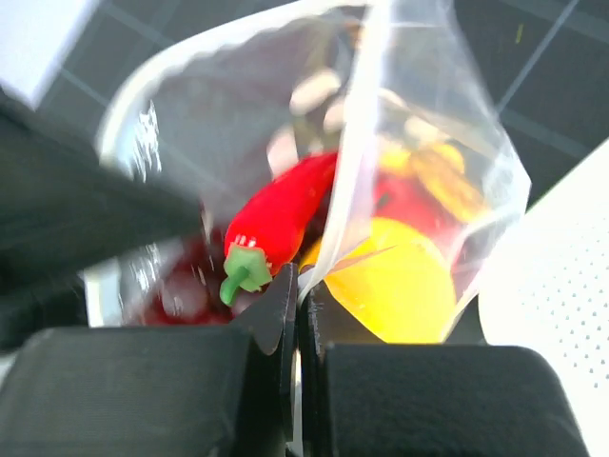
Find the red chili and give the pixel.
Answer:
(281, 214)

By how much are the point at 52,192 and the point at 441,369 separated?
0.131 meters

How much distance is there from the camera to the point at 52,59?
529 mm

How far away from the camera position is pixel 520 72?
35.9cm

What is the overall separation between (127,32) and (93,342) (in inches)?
22.86

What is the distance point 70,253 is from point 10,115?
0.048 m

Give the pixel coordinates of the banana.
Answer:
[442,182]

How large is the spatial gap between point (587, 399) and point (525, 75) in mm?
298

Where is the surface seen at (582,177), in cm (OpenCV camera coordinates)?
(25.0, -4.5, 33.2)

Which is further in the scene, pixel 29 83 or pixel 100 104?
pixel 29 83

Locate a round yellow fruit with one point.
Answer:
(396,281)

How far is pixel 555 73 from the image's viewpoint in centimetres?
35.0

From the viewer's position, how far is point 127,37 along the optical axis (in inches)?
19.51

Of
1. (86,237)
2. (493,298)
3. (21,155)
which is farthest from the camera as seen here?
(493,298)

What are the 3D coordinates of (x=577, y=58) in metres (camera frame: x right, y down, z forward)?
(0.255, -0.159, 0.347)

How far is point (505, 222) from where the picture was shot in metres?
0.322

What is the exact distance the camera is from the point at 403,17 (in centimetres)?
38.0

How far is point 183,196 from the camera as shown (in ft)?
0.464

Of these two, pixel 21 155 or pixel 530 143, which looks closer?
pixel 21 155

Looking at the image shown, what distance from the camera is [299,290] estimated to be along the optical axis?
111mm
